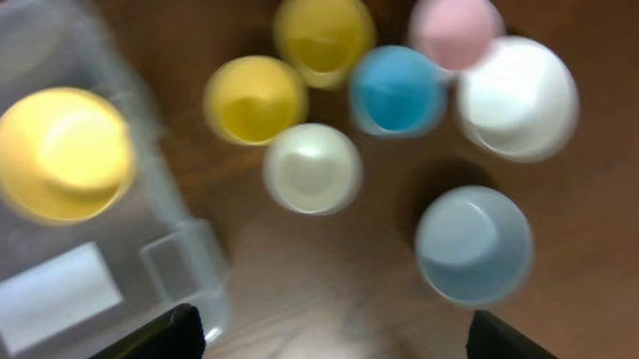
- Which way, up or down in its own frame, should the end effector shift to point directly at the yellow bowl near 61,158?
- Down
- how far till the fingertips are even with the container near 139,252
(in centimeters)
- 26.1 cm
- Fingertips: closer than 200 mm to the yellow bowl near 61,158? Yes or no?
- No
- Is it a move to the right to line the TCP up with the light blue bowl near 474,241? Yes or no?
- Yes
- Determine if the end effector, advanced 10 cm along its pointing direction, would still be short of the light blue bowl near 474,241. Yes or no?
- Yes
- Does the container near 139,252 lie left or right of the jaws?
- Left
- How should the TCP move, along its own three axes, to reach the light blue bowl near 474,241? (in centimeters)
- 16.2 cm right; 14.2 cm down; 29.4 cm forward
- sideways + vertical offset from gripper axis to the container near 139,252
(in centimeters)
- 20.4 cm left; 13.8 cm down
